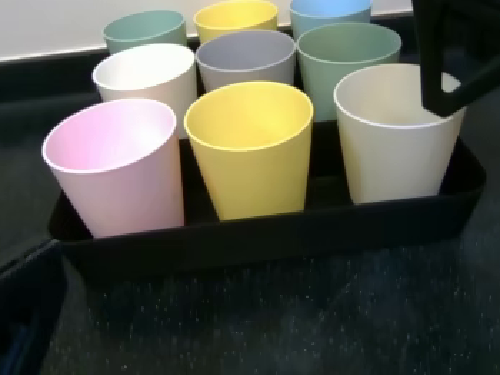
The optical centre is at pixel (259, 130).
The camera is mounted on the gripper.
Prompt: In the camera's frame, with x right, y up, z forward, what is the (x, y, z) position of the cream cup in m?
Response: [0.073, -0.008, 0.255]

